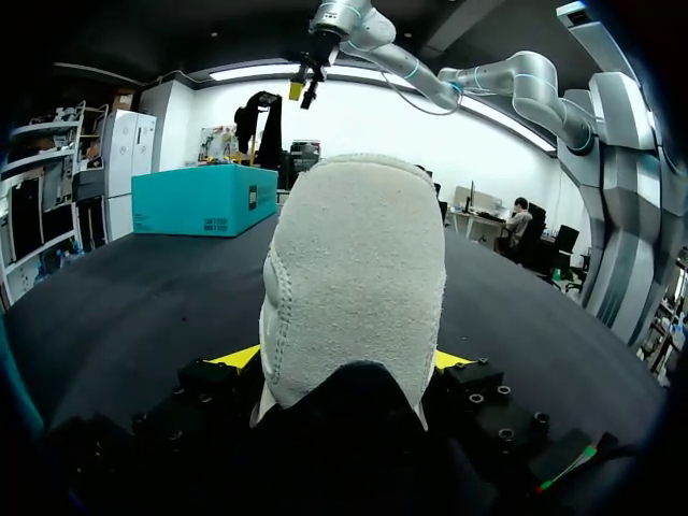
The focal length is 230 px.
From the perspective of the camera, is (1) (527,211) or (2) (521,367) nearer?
(2) (521,367)

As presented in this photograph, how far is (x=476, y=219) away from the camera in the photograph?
2689mm

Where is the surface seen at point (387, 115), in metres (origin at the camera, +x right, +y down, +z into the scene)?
(0.657, -2.120, 2.716)

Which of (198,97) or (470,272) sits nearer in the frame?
(470,272)

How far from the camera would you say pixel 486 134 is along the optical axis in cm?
278.0

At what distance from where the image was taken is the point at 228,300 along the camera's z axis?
199 mm

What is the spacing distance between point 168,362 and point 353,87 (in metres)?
3.58

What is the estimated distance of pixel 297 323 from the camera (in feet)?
0.23

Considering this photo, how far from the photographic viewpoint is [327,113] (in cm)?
267.0

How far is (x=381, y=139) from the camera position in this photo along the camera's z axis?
2.83 metres

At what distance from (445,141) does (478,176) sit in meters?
0.81

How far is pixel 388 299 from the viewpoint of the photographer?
69mm

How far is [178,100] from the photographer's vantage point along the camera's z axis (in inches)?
82.27

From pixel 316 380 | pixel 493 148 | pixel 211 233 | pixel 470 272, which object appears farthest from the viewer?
pixel 493 148

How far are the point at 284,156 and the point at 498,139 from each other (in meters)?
3.51

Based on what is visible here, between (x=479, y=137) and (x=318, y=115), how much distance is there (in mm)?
2594

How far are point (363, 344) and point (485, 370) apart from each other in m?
0.06

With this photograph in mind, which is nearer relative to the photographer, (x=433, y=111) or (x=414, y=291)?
(x=414, y=291)

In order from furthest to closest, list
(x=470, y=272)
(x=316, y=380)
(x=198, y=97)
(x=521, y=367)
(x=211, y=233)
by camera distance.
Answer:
(x=198, y=97)
(x=211, y=233)
(x=470, y=272)
(x=521, y=367)
(x=316, y=380)

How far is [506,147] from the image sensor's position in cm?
283.2

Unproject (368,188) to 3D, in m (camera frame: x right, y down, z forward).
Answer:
(0.009, -0.025, 0.072)

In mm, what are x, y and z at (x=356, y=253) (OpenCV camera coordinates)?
(5, -3, 70)

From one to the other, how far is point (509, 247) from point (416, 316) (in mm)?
3438
